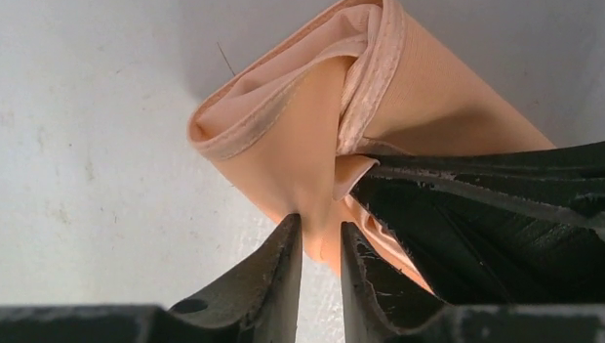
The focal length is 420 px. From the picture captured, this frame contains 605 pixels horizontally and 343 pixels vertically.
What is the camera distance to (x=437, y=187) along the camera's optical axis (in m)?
0.130

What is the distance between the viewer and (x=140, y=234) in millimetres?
194

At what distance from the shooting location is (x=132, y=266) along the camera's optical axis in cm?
20.6

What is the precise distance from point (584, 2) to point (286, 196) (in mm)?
117

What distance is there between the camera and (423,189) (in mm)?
133

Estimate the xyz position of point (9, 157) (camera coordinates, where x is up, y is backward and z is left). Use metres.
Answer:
(0.005, -0.174, 0.118)

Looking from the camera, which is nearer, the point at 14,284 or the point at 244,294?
the point at 244,294

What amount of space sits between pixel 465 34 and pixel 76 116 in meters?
0.145

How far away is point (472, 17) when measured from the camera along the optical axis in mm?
137

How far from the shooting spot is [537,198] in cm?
10.6

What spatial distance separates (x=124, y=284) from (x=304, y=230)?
117 millimetres

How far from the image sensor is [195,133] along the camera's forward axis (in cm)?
13.8

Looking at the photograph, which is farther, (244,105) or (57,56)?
(57,56)

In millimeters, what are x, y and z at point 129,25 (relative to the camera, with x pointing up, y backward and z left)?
(48, -143, 58)

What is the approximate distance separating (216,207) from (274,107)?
7.8cm

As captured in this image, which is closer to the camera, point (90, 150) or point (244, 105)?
point (244, 105)

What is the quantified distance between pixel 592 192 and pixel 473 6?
71mm

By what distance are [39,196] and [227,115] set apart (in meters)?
0.108

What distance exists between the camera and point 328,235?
156 mm

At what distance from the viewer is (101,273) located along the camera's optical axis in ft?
0.688

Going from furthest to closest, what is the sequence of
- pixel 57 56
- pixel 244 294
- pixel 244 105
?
pixel 57 56, pixel 244 105, pixel 244 294

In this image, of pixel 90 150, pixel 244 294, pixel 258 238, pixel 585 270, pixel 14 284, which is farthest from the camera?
pixel 14 284

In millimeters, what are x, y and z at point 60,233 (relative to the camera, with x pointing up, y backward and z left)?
(-28, -196, 111)
